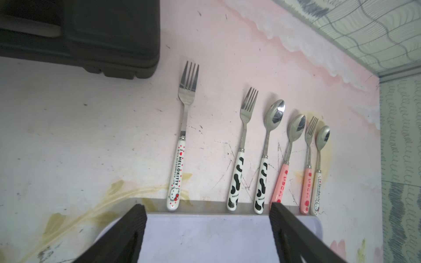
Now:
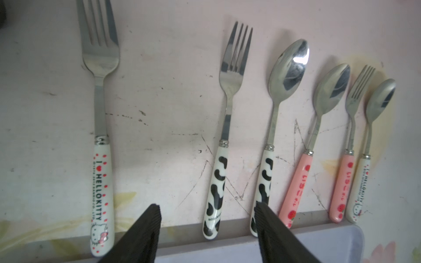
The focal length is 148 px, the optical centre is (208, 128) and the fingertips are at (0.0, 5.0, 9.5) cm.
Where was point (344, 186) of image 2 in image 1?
[307, 188]
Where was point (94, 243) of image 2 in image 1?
[171, 200]
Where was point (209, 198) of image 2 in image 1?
[233, 182]
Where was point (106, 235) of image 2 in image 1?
[178, 196]
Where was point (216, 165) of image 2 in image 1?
[237, 162]
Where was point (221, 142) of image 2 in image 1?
[240, 149]
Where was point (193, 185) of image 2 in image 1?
[222, 175]
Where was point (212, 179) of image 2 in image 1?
[235, 171]
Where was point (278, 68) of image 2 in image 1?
[270, 111]
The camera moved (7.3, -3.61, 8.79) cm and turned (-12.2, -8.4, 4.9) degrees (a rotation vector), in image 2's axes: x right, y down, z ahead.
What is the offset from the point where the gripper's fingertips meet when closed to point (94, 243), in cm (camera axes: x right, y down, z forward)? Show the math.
Match in image 1: (171, 200)
Lens distortion: small
With the camera's turn undone = (171, 200) rotated by (12.2, 8.4, -4.9) degrees = (200, 165)
Parallax in x = 200 - 94 = 106 px
Pixels from centre = 200 - 208 = -8 px
Depth = (focal length × move right - pixels from centre × move ahead) / parallax = (148 × 7.3 - (-8) × 8.79) / 106 = (1080.4 - (-70.32)) / 106 = 1150.72 / 106 = 10.9 cm
Right of the camera ≈ -8.5 cm
Down from the camera ≈ 8.0 cm
Offset = (right, down, depth) - fingertips = (-8.5, 8.0, 10.9) - (0.0, 5.0, 9.5) = (-8.5, 3.0, 1.4) cm
If I closed now, would that point be between the fingertips? no
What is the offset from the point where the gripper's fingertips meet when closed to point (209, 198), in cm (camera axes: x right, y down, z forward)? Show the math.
Match in image 1: (233, 182)
Lens distortion: small
With the camera's turn undone = (233, 182) rotated by (12.2, 8.4, -4.9) degrees = (257, 147)
Parallax in y = 147 - 198 = -51 px
Pixels from centre = 147 - 128 = 19 px
Depth = (focal length × move down - pixels from centre × move ahead) / parallax = (148 × (-3.61) - 19 × 8.79) / (-51) = (-534.28 - 167.01) / (-51) = -701.29 / (-51) = 13.8 cm
Right of the camera ≈ 0.2 cm
Down from the camera ≈ 6.1 cm
Offset = (right, down, depth) - fingertips = (0.2, 6.1, 13.8) - (0.0, 5.0, 9.5) = (0.2, 1.1, 4.3) cm
If I closed now, would that point be between the fingertips? no
